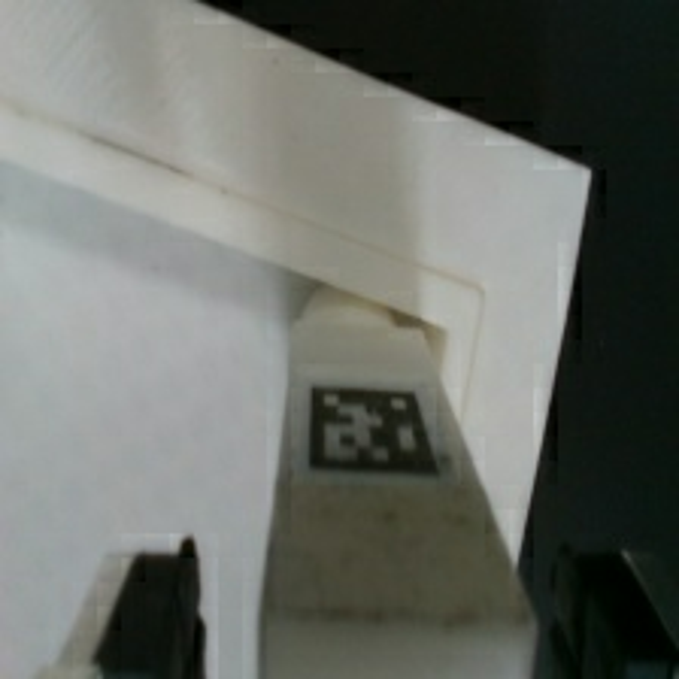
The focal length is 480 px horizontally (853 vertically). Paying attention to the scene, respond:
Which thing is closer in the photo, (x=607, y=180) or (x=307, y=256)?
(x=307, y=256)

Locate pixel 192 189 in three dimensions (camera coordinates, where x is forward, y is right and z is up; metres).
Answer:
(0.107, -0.034, 0.018)

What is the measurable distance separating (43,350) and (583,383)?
16.0 centimetres

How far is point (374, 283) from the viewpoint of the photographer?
0.366ft

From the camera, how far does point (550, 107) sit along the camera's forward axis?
13.5 centimetres

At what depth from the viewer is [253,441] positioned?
0.472 ft

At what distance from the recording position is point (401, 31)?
0.130 metres

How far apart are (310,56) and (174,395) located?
0.071m

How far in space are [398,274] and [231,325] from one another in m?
0.053

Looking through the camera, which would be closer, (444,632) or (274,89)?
(444,632)

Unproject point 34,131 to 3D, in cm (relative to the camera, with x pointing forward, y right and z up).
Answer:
(10.4, -6.7, 2.5)

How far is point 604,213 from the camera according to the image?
0.140 meters

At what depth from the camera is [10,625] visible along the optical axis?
15.0 centimetres

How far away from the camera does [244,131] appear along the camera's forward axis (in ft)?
0.345

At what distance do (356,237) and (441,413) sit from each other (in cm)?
4.0

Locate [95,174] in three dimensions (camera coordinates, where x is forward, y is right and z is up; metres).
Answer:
(0.105, -0.054, 0.020)

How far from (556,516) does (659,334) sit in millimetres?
44

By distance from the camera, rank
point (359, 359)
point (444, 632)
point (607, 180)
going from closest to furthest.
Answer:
point (444, 632)
point (359, 359)
point (607, 180)

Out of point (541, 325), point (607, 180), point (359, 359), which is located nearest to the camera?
point (359, 359)

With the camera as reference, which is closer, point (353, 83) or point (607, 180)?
point (353, 83)

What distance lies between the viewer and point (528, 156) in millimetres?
110

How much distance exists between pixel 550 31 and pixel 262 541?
118mm

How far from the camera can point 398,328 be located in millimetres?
116
